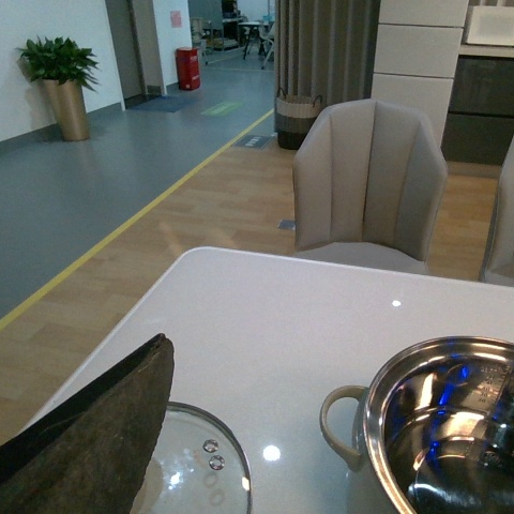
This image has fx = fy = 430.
What's the approach-axis offset to the pot at (446, 441) from the fingertips in centimeters? A rough figure will do. Leave out the unit. Answer: 21
How far would the fingers have to move in a straight line to touch the lid at (198, 470) in centimeters? A rough figure will do. Leave out the unit. Answer: 43
how much to nudge the hand left or right for the pot at (446, 441)
(Unit: centimeters) A rough figure will do. Leave out the unit. Use signs: + is right. Answer: +13
